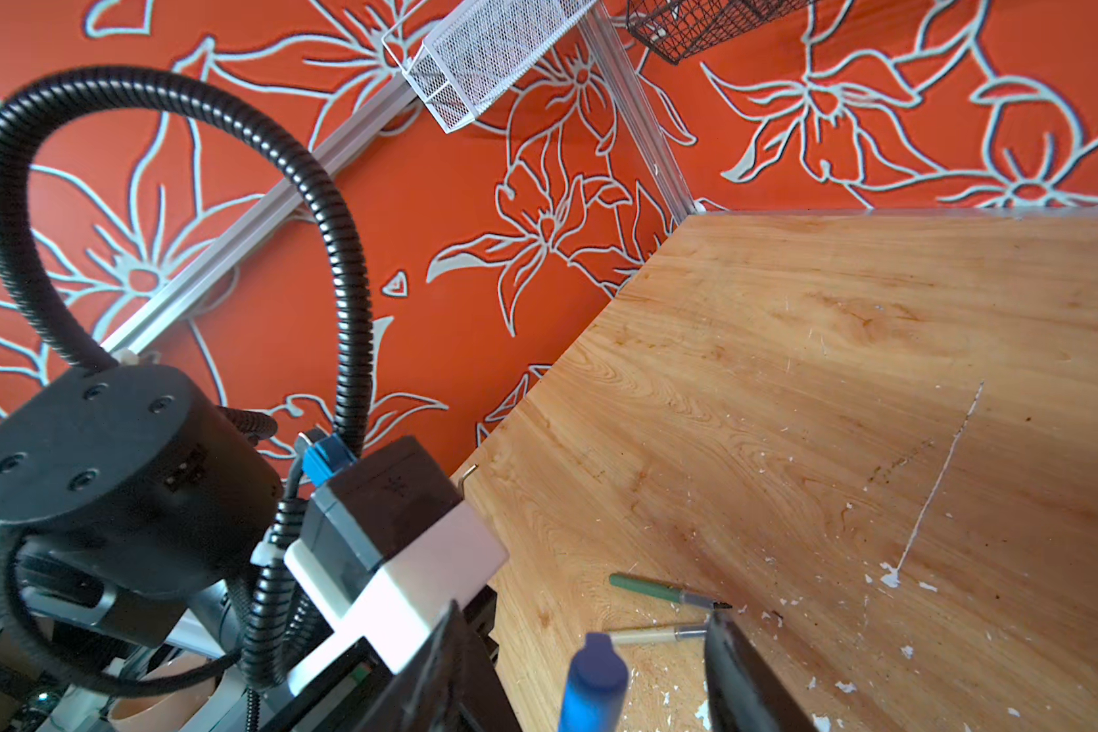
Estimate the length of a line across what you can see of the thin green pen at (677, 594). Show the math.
Real size ≈ 11.2 cm
Edges: (609, 575), (725, 608)
Size in pixels = √((725 - 609)² + (608 - 575)²) = 121 px
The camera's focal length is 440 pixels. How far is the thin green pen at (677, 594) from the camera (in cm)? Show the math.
Distance from the camera = focal length × real size / size in pixels = 440 × 11.2 / 121 = 40.7 cm
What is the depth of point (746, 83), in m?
0.596
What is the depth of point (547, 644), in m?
0.439
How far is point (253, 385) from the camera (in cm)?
61.4
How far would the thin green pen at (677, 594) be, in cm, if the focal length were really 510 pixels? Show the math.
Distance from the camera = focal length × real size / size in pixels = 510 × 11.2 / 121 = 47.2 cm
